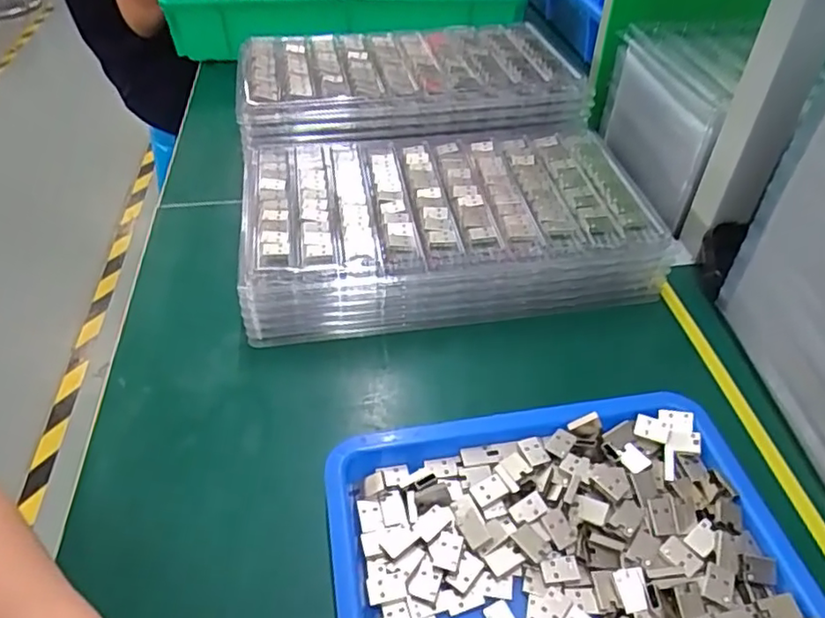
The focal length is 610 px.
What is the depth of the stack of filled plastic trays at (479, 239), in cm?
47.0
